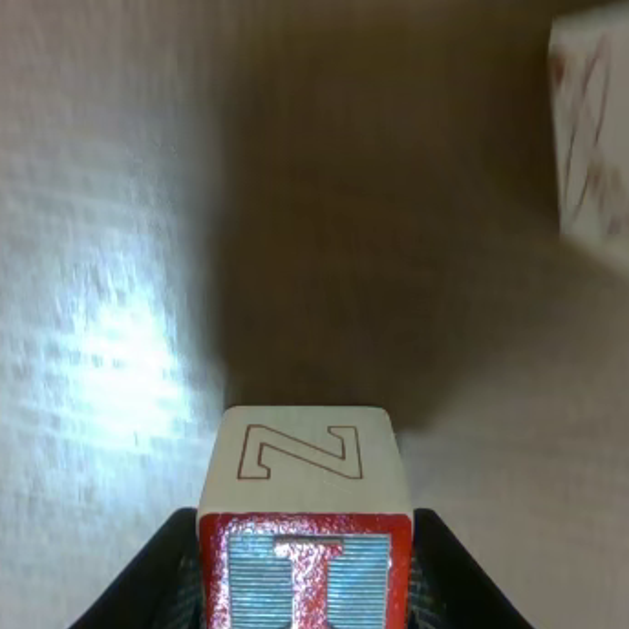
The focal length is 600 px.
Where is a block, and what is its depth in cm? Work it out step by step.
Position in the image: (304, 512)
Opposite edges: (198, 532), (410, 532)
Size in pixels = 410 - 198 = 212 px
Physical size ≈ 2.9 cm
Depth = focal length * physical size / size in pixels = 600 * 2.9 / 212 = 8.2 cm
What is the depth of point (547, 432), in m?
0.11
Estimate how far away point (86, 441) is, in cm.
11.1
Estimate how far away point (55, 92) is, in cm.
8.8
